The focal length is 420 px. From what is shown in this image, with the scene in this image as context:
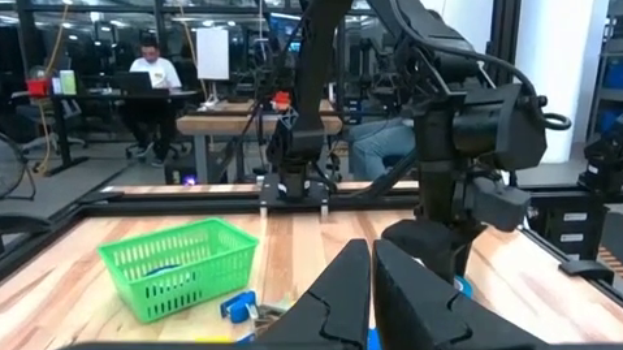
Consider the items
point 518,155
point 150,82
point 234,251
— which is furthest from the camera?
point 150,82

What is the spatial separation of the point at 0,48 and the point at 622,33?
681.2 centimetres

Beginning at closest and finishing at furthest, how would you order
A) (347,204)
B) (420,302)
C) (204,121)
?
(420,302) < (347,204) < (204,121)

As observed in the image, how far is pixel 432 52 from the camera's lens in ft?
1.356

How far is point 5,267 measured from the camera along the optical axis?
21.57 inches

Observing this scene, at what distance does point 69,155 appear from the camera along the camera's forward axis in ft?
14.220

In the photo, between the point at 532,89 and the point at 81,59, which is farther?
the point at 81,59

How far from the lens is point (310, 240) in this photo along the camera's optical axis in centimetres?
63.5

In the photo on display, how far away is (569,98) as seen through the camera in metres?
3.810

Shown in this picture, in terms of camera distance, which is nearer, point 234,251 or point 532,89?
point 532,89

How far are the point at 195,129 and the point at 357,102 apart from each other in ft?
3.680

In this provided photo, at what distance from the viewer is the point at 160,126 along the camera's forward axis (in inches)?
153.56

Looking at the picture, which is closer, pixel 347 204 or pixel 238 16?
pixel 347 204

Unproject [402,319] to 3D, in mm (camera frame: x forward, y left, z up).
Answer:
(75, -16, -26)

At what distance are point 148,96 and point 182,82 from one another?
1.587 feet

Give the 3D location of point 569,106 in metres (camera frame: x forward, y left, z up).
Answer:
(3.821, -2.414, 0.646)

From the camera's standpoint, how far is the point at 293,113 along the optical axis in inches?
27.59

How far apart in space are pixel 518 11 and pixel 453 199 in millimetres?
452

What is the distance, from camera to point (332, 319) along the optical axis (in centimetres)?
6.4

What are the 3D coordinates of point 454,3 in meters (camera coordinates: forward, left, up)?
(4.474, -1.539, 1.844)

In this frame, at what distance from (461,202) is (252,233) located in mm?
354

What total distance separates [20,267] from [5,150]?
3.431 m

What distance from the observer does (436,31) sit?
43.8 centimetres
